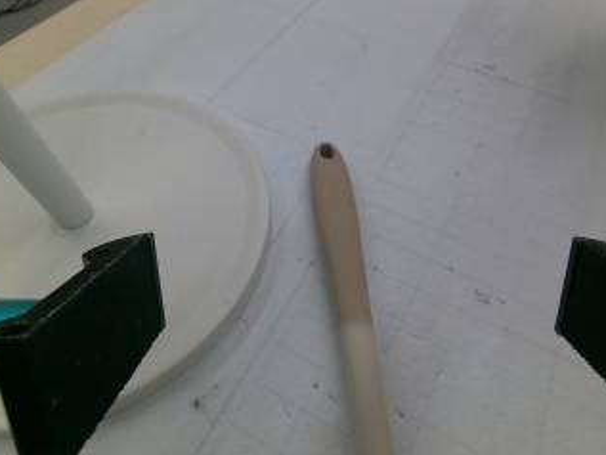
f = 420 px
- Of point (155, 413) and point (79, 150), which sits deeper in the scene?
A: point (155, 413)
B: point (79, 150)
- B
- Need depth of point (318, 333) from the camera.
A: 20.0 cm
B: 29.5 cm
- A
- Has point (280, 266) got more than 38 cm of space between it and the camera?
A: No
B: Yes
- A
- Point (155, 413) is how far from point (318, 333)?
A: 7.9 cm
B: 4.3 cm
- A
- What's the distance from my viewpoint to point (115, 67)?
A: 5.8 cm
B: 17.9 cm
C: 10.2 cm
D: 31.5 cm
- D
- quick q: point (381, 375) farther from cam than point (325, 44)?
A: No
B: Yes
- A
